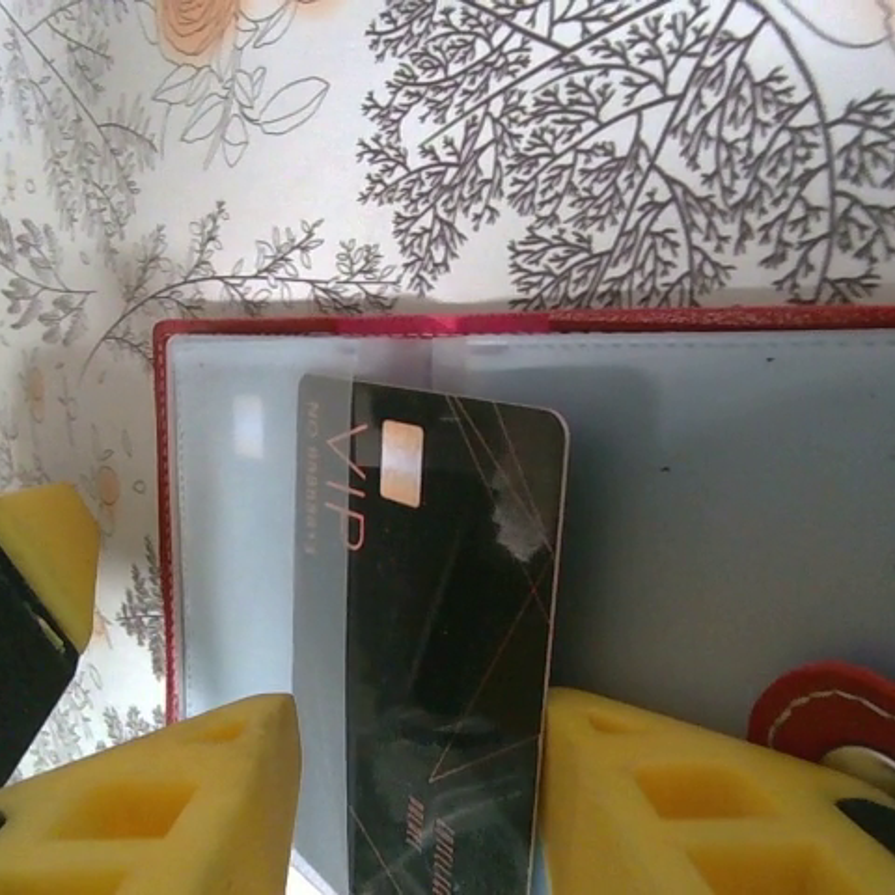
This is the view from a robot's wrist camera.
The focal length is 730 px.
How much reach is still needed along the approach axis to get level with the glossy black card at (429, 504) (cm)? Answer in JSON.
Answer:
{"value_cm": 1.3}
Across and up/down, how far is the glossy black card at (429, 504) from where the TCP is pointing (cm)? Answer in JSON. Count right and down as positive.
Answer:
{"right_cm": 0.2, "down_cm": -2.5}
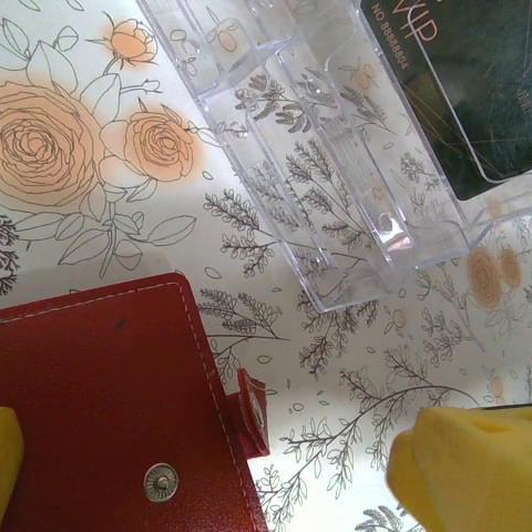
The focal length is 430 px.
How much reach is still needed along the approach axis to get level with the red card holder at (105, 374) (cm)? Answer in JSON.
Answer:
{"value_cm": 1.6}
Across and up/down, how far is the red card holder at (105, 374) from where the TCP is pointing (cm)? Answer in JSON. Positive means right and down.
Answer:
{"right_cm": -3.1, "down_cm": -0.1}
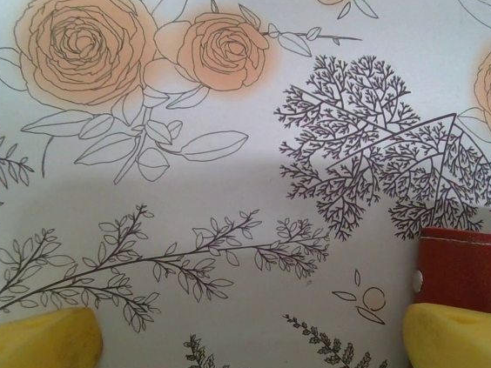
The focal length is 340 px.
How much reach is still needed along the approach axis to get level with the red holder at (476, 271) (cm)? Answer in JSON.
Answer:
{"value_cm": 0.6}
Across and up/down, how far is the red holder at (476, 271) from where the TCP is pointing (cm)? Answer in JSON. Positive means right and down.
Answer:
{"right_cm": 6.0, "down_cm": -1.1}
